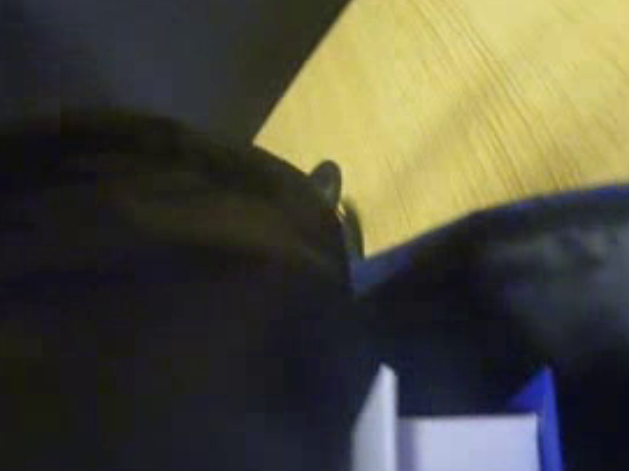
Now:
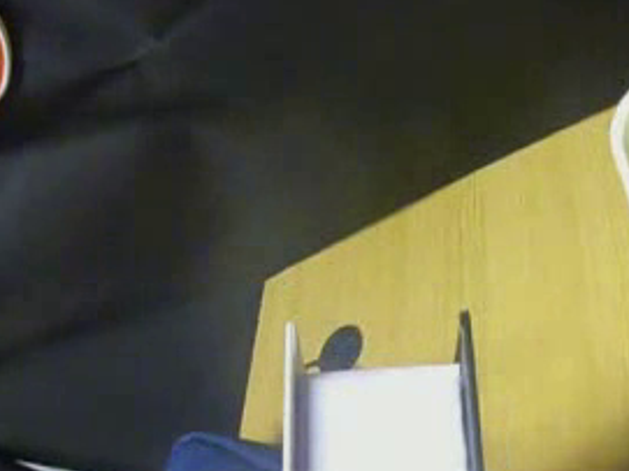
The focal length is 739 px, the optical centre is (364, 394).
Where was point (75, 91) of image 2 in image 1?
out of view
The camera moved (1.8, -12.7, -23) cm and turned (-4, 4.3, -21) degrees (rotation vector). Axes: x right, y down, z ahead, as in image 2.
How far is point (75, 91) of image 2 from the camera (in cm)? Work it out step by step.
In image 1: out of view, so can't triangulate
Depth by eye ≈ 44.5 cm
